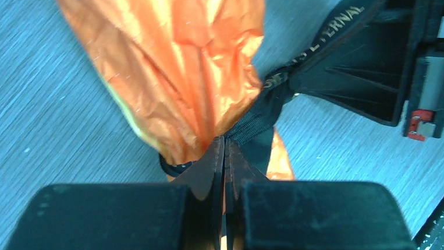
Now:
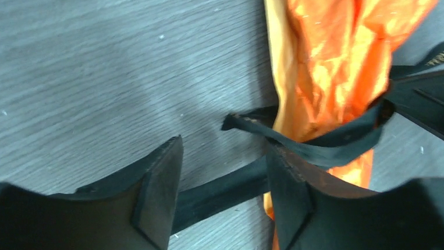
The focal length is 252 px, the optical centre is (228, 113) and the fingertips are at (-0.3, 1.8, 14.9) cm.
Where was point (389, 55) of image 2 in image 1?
[221, 64]
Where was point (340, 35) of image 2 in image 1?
[145, 82]
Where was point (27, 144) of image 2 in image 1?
out of view
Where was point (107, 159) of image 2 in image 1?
out of view
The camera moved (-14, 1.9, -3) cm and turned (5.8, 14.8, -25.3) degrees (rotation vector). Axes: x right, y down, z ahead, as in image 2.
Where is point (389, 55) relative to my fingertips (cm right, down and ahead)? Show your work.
In image 1: (221, 64)
Lens distortion: small
Corrected for the turn = (221, 64) rotated by (-5.8, -14.8, 25.3) degrees = (173, 76)
Shift in x = 173 - 389 = -216 px
Pixels from centre = 173 - 228 = -55 px
Depth = (focal length · move right - pixels from centre · move ahead) / shift = (252 · (-14) - (-55) · (-3)) / (-216) = (-3528 - 165) / (-216) = -3693 / (-216) = 17.1 cm
Right of the camera ≈ 11.1 cm
Down from the camera ≈ -4.0 cm
Offset = (right, down, depth) - fingertips = (11.1, -4.0, 17.1) - (-0.3, 1.8, 14.9) = (11.4, -5.8, 2.2) cm
Would closing now pinch that exact spot? no
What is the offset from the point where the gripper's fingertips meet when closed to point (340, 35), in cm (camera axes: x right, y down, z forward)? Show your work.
In image 1: (145, 82)
Lens distortion: small
Corrected for the turn = (145, 82) rotated by (-5.8, -14.8, 25.3) degrees = (88, 54)
Shift in x = 88 - 340 = -252 px
Pixels from centre = 88 - 228 = -140 px
Depth = (focal length · move right - pixels from centre · move ahead) / shift = (252 · (-14) - (-140) · (-3)) / (-252) = (-3528 - 420) / (-252) = -3948 / (-252) = 15.7 cm
Right of the camera = (x - centre x) · depth / focal length = (340 - 228) · 15.7 / 252 = 7.0 cm
Down from the camera = (y - centre y) · depth / focal length = (35 - 113) · 15.7 / 252 = -4.9 cm
Offset = (right, down, depth) - fingertips = (7.0, -4.9, 15.7) - (-0.3, 1.8, 14.9) = (7.3, -6.7, 0.8) cm
Would closing now pinch that exact spot? no
